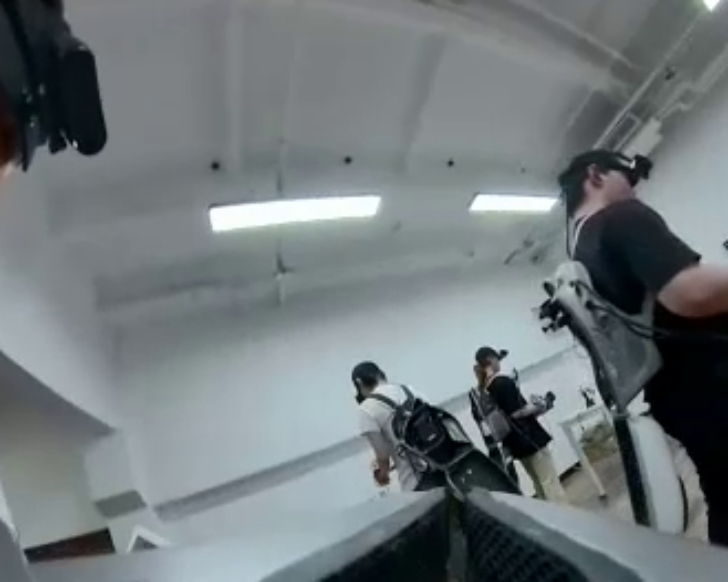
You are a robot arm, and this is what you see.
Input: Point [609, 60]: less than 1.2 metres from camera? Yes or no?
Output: No.
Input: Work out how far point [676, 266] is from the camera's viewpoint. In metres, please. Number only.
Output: 0.47
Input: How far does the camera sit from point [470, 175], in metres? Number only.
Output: 3.44
